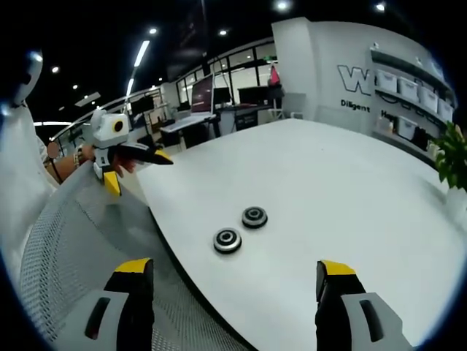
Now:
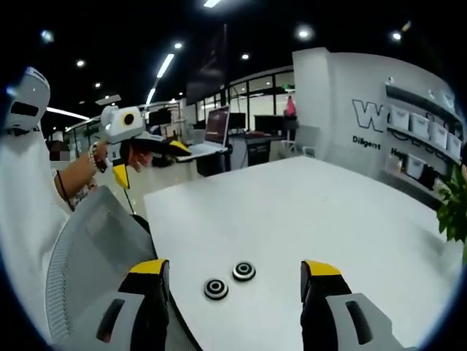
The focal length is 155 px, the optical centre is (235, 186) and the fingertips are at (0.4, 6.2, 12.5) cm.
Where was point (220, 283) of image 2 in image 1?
[230, 233]
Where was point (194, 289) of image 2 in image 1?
[202, 245]
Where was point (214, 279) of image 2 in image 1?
[224, 230]
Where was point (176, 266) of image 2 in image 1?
[177, 231]
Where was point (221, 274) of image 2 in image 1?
[230, 224]
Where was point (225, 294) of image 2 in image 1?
[237, 244]
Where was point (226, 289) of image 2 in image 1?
[238, 238]
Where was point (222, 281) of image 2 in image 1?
[232, 231]
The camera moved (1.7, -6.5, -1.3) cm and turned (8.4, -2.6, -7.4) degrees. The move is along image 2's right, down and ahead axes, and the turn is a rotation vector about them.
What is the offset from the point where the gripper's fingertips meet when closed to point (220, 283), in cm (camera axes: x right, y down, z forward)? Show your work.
Same point in image 1: (230, 233)
Lens distortion: too large to triangulate
Depth by eye ≈ 23.2 cm
Right of the camera ≈ -2.7 cm
Down from the camera ≈ 17.0 cm
From the fingertips = (right, down, depth) - fingertips = (-2.7, 17.0, 23.2) - (0.4, 6.2, 12.5) = (-3.1, 10.8, 10.7) cm
Would the fingertips close on that exact spot? no
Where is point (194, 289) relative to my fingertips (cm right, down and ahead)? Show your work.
Same point in image 1: (202, 245)
Lens distortion: too large to triangulate
Depth by eye ≈ 23.4 cm
Right of the camera ≈ -7.6 cm
Down from the camera ≈ 19.1 cm
From the fingertips = (right, down, depth) - fingertips = (-7.6, 19.1, 23.4) - (0.4, 6.2, 12.5) = (-8.0, 12.9, 10.9) cm
Would the fingertips close on that exact spot? no
